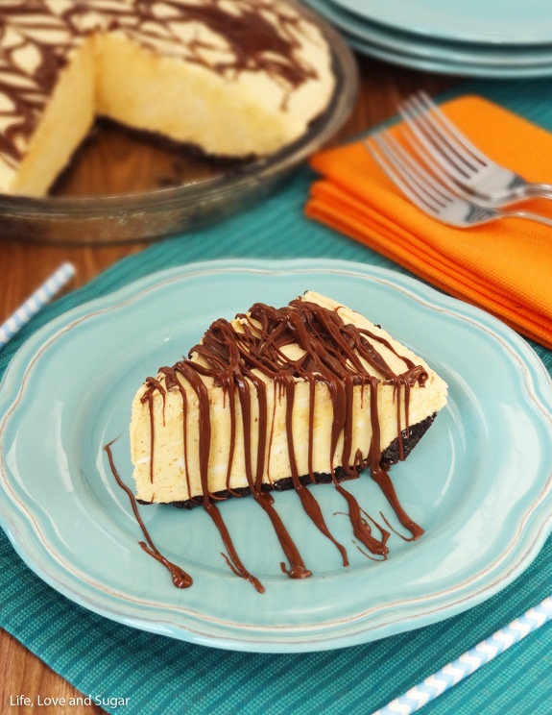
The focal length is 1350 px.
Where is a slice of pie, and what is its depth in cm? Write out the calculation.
Pixel: (280, 406)
Opposite edges: (131, 441), (430, 369)
Apparent size = √((430 − 131)² + (441 − 369)²) = 308 px
True size ≈ 11.3 cm
Distance = focal length × true size ÷ apparent size = 1350 × 11.3 ÷ 308 = 49.5 cm
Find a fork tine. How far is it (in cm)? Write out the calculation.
Pixel: (442, 135)
Opposite edges: (406, 100), (475, 170)
Apparent size = √((475 − 406)² + (170 − 100)²) = 98 px
True size ≈ 4.7 cm
Distance = focal length × true size ÷ apparent size = 1350 × 4.7 ÷ 98 = 64.7 cm
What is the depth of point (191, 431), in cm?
49.1
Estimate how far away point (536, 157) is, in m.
0.632
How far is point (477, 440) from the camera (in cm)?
49.8
